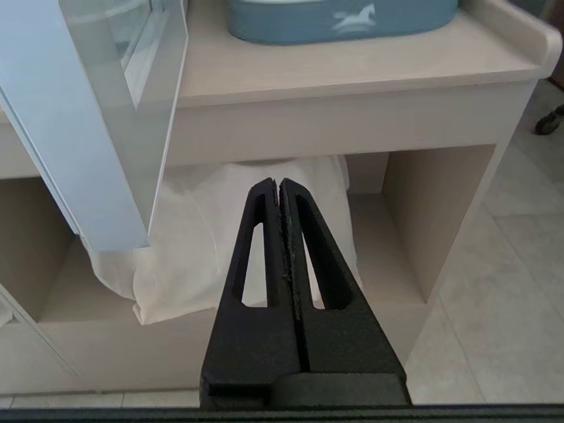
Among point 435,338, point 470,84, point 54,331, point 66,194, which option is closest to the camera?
point 66,194

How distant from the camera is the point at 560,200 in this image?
5.028 ft

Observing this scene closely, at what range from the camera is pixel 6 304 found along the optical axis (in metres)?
0.701

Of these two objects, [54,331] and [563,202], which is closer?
[54,331]

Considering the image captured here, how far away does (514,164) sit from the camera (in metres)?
1.664

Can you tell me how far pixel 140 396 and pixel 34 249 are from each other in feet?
1.704

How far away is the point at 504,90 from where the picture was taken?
46.6cm

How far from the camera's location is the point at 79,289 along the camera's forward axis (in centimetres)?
81.2

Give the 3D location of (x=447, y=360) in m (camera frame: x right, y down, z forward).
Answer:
(0.467, 0.421, 1.124)

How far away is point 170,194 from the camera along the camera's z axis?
0.655 m

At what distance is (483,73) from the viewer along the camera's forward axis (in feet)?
1.463

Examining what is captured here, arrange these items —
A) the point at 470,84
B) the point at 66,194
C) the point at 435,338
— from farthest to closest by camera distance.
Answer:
the point at 435,338
the point at 470,84
the point at 66,194

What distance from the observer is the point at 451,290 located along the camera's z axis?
4.147ft

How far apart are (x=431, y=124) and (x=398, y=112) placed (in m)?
0.050

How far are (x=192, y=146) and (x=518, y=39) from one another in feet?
1.347

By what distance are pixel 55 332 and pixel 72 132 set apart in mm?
791

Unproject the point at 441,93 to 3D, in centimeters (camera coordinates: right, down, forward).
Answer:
(18.3, -13.6, 45.8)

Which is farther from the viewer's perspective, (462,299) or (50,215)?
(462,299)

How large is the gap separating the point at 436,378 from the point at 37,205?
43.69 inches

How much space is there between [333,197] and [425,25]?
1.008 ft

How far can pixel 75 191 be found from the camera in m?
0.190

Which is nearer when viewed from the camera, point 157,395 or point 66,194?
point 66,194

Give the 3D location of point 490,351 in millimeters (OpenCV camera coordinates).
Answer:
(591, 400, 1143)
